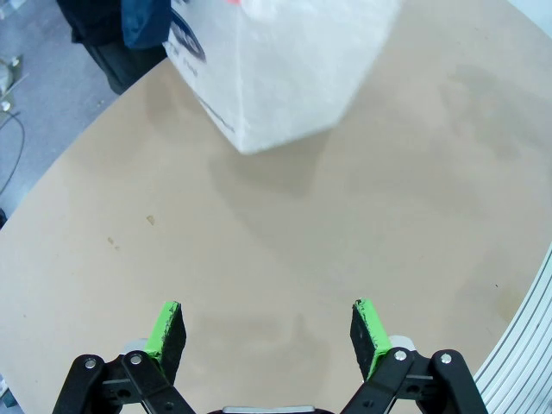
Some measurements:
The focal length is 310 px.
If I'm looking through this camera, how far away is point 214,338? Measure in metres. approx. 0.308 metres
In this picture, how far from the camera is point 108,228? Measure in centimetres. approx. 34.9 centimetres
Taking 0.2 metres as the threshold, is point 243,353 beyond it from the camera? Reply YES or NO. YES
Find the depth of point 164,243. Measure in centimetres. approx. 34.1 centimetres
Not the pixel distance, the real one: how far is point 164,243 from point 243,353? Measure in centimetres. approx. 14.9 centimetres
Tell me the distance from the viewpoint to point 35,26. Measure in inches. approx. 95.2 inches
